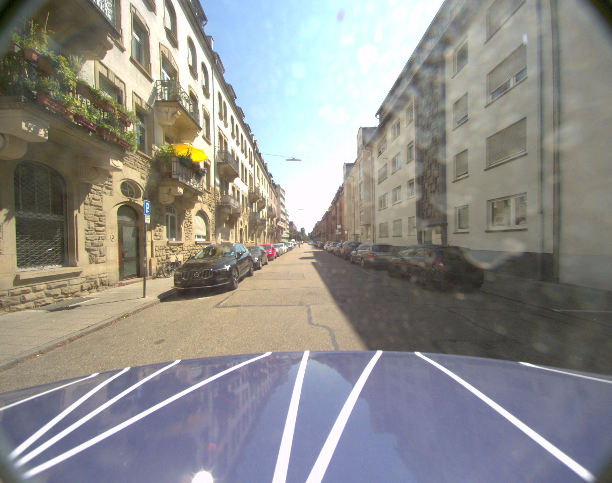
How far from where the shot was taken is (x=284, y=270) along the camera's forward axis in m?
12.7

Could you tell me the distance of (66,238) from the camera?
6221mm

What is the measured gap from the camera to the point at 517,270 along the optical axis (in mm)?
8338

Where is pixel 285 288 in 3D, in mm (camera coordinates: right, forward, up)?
(-778, 7705, -1611)

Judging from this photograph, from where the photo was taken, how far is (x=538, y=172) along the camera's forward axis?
7.53m

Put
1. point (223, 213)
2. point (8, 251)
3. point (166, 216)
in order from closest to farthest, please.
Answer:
1. point (8, 251)
2. point (166, 216)
3. point (223, 213)

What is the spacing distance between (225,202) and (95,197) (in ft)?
35.0

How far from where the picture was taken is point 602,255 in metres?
6.00

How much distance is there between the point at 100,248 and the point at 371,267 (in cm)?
1232

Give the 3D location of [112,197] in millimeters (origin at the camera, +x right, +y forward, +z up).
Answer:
(-6862, 7593, 1626)

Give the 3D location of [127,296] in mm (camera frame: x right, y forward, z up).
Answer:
(-5832, 6962, -1716)

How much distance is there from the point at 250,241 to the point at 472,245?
23221 millimetres

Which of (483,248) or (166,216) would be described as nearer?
(483,248)

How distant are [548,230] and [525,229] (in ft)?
3.01

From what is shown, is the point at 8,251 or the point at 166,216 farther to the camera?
the point at 166,216

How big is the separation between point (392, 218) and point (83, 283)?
64.5 ft

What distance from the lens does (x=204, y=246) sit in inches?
579

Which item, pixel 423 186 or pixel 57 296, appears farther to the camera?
pixel 423 186

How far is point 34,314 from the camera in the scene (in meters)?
5.20

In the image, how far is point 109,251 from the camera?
7438mm

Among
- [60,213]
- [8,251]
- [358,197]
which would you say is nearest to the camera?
[8,251]

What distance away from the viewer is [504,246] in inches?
349

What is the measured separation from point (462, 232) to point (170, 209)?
15.5 meters
